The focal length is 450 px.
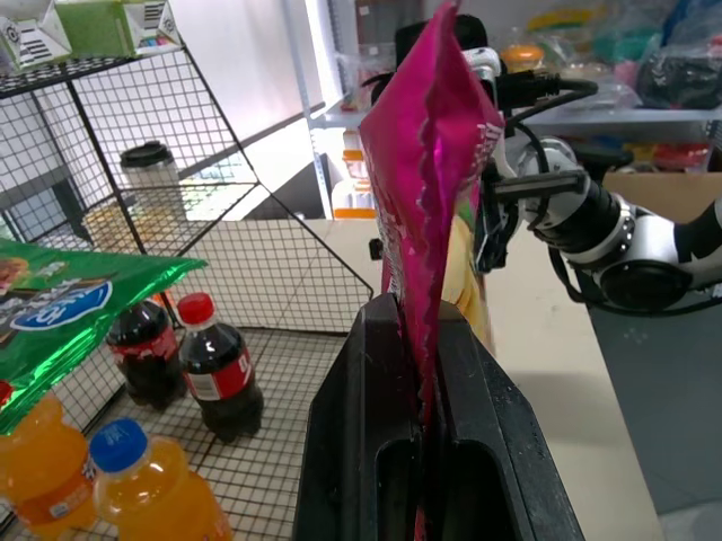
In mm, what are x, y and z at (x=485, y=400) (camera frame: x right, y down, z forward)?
(18, 19, 65)

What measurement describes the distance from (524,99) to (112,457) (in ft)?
1.01

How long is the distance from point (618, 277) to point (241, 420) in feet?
1.14

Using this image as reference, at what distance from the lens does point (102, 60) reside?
1.069 ft

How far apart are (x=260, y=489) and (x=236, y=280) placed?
346 millimetres

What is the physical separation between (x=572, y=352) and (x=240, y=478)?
35.9 centimetres

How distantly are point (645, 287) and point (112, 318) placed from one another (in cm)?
37.9

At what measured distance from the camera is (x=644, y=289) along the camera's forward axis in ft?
1.15

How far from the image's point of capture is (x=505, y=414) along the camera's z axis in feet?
0.21

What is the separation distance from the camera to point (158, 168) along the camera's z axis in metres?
0.73

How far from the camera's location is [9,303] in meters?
0.27

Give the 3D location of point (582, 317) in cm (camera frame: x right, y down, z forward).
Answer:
(26.3, 5.3, 52.5)

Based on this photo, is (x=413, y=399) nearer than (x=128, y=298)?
Yes

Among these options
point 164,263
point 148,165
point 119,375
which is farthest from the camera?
point 148,165

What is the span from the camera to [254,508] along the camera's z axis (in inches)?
14.35

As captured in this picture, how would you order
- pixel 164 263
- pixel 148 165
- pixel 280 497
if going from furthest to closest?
pixel 148 165, pixel 280 497, pixel 164 263

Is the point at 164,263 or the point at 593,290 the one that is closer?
the point at 164,263

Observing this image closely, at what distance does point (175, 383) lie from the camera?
0.45 m

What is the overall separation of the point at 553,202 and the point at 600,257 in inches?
2.75

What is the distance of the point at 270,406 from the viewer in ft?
1.49

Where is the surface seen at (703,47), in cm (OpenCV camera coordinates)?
(89.9, -59.3, 115.2)

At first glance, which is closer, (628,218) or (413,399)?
(413,399)

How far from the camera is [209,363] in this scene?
0.37 m
